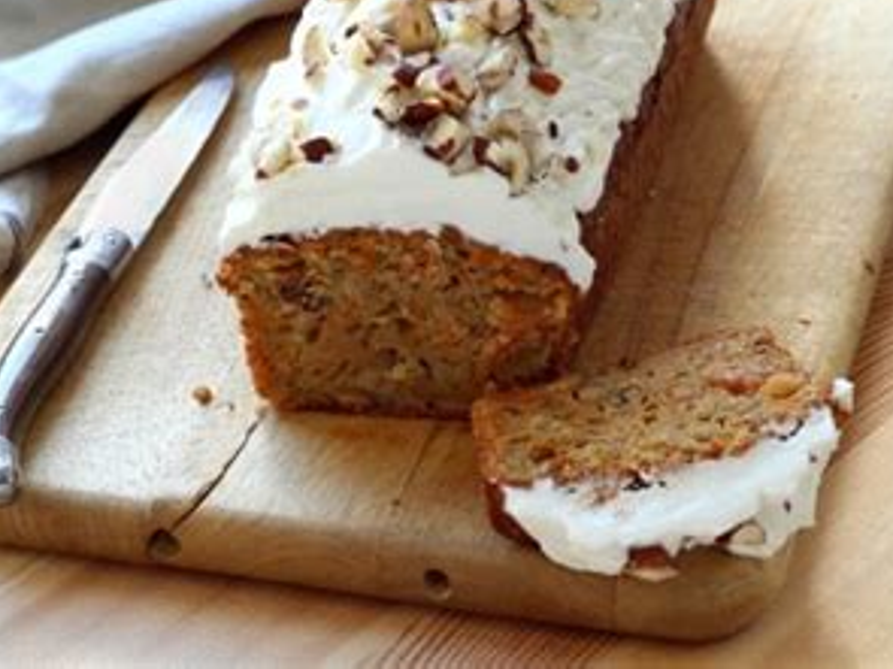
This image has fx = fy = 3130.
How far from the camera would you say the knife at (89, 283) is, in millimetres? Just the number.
949
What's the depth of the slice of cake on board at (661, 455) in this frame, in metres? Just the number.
0.847
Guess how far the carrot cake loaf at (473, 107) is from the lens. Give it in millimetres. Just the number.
893
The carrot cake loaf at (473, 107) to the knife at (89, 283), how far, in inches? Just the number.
5.5
